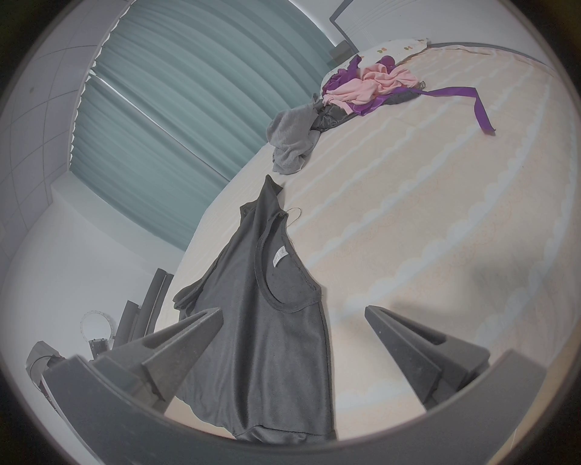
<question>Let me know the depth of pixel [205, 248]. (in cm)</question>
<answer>That's 61.9 centimetres.</answer>
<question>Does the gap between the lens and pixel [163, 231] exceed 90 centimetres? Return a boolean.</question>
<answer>True</answer>
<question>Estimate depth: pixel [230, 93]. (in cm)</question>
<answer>Somewhere near 106.0 centimetres.</answer>
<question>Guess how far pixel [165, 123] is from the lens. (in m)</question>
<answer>The depth is 1.105 metres.</answer>
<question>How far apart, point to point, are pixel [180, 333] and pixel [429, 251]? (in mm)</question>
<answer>Straight line: 178 millimetres.</answer>
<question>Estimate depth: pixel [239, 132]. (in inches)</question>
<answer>It's roughly 51.9 inches from the lens.</answer>
